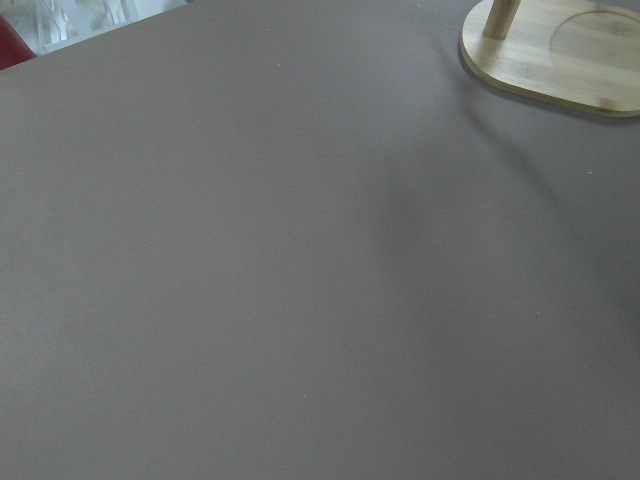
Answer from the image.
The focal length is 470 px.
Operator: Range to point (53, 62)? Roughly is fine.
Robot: 0.51 meters
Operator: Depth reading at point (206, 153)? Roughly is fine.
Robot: 0.46 meters
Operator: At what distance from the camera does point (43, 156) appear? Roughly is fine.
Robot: 0.47 meters
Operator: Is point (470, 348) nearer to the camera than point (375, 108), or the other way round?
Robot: point (470, 348)
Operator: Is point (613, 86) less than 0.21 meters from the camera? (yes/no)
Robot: no
